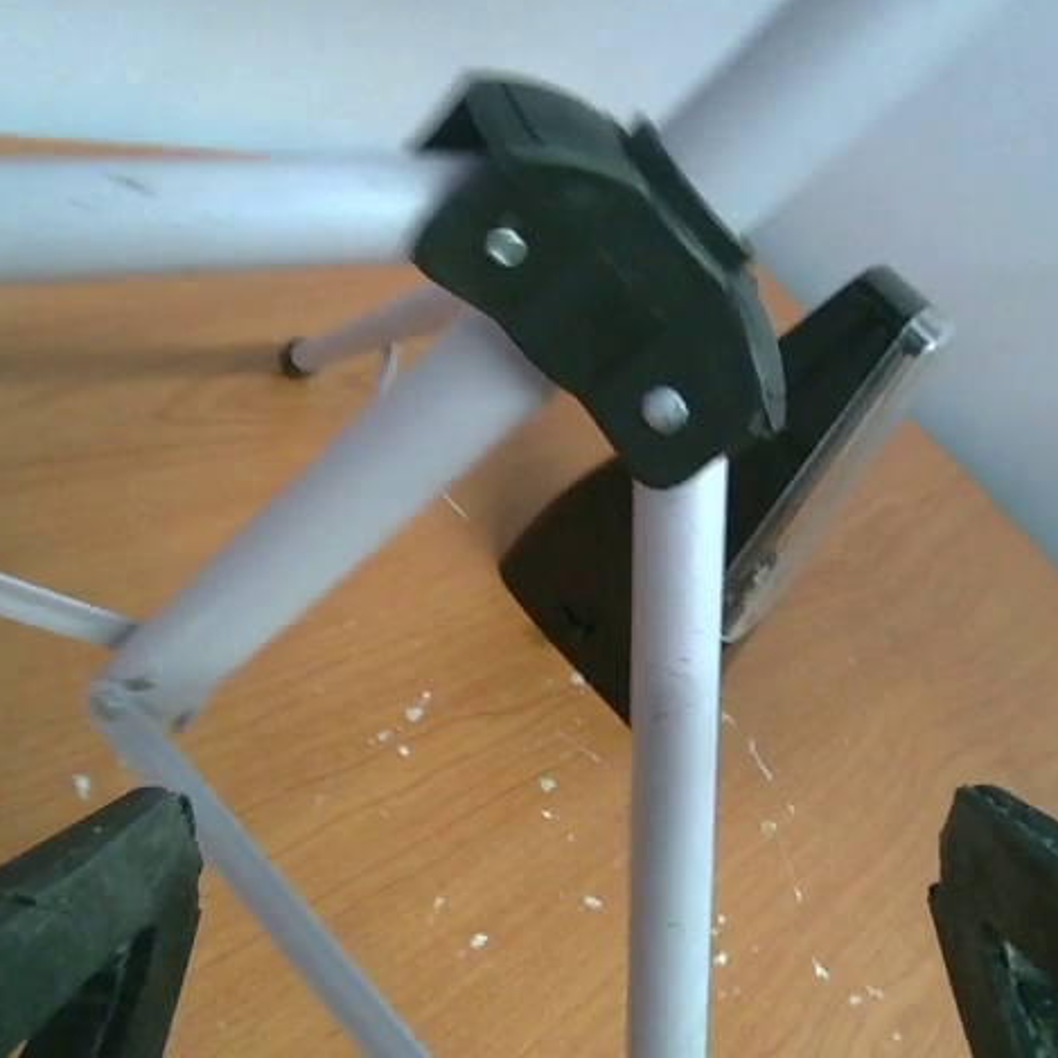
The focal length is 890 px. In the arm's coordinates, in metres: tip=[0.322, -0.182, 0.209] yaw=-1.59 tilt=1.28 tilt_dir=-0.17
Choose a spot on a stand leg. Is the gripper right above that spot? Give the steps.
Stand leg: at (677, 522)
Where the gripper would land: below the image
Gap right in the image: about 0.014 m
Gap up in the image: about 0.049 m
Image right, in the arm's axes = (cos(yaw), sin(yaw)) = (cos(-1.59), sin(-1.59)) = (-0.019, -1.000)
Image up, in the arm's axes = (-sin(yaw), cos(yaw)) = (1.000, -0.019)
Move = gap right * image right + gap up * image up = 0.014 * (-0.019, -1.000) + 0.049 * (1.000, -0.019) = (0.049, -0.015) m
Goal = tip + move = (0.322, -0.182) + (0.049, -0.015) = (0.371, -0.197) m
Distance to move = sqrt(0.049^2 + (-0.015)^2) = 0.051 m
Lined up (within 0.02 m)? 0.051 >= 0.02, so no
